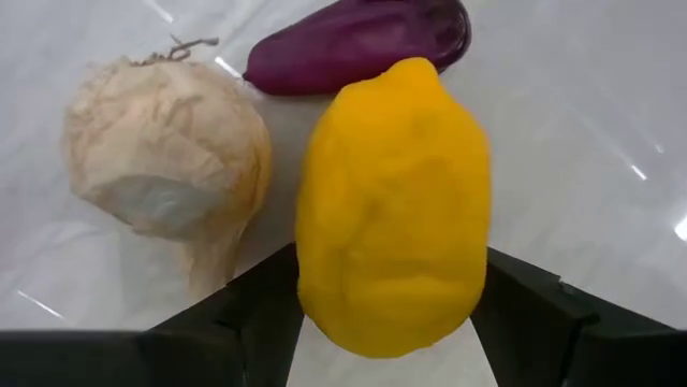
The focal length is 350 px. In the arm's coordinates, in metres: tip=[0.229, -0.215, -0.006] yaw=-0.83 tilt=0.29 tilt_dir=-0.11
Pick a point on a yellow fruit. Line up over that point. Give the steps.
Yellow fruit: at (392, 203)
Going straight down, the gripper lands at: (378, 257)
Offset right in the picture: about -0.010 m (as if seen from straight overhead; perspective puts the point's pixel right of the landing spot)
Offset up in the picture: about 0.024 m
Picture right, in the arm's axes = (cos(yaw), sin(yaw)) = (cos(-0.83), sin(-0.83)) = (0.675, -0.738)
Picture up, in the arm's axes = (-sin(yaw), cos(yaw)) = (0.738, 0.675)
Move = offset right * picture right + offset up * picture up = -0.010 * (0.675, -0.738) + 0.024 * (0.738, 0.675) = (0.011, 0.024) m
New position = tip + move = (0.229, -0.215) + (0.011, 0.024) = (0.240, -0.191) m
Length of the move = sqrt(0.011^2 + 0.024^2) = 0.026 m
Lined up to begin with (within 0.02 m)? 0.026 >= 0.02, so no
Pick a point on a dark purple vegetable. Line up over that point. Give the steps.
Dark purple vegetable: at (366, 48)
Going straight down, the gripper lands at: (378, 257)
Offset right in the picture: about -0.010 m
Offset up in the picture: about 0.056 m
Picture right, in the arm's axes = (cos(yaw), sin(yaw)) = (cos(-0.83), sin(-0.83)) = (0.675, -0.738)
Picture up, in the arm's axes = (-sin(yaw), cos(yaw)) = (0.738, 0.675)
Move = offset right * picture right + offset up * picture up = -0.010 * (0.675, -0.738) + 0.056 * (0.738, 0.675) = (0.035, 0.045) m
New position = tip + move = (0.229, -0.215) + (0.035, 0.045) = (0.264, -0.170) m
Length of the move = sqrt(0.035^2 + 0.045^2) = 0.057 m
Lined up to begin with (within 0.02 m)? 0.057 >= 0.02, so no
